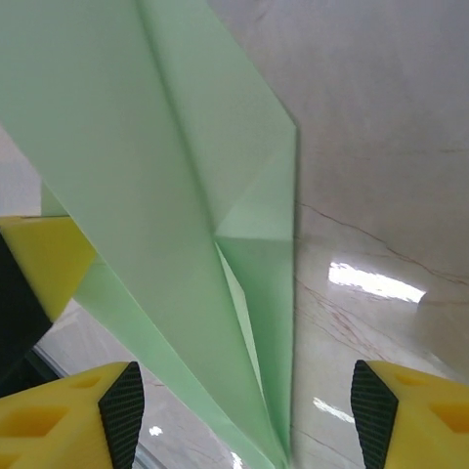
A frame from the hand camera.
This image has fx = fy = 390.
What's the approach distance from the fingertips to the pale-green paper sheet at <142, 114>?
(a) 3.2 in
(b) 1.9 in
(a)

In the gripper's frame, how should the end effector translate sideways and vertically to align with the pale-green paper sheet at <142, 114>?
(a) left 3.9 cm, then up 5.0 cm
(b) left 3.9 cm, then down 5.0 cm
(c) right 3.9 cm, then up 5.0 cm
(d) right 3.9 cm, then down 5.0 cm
(a)

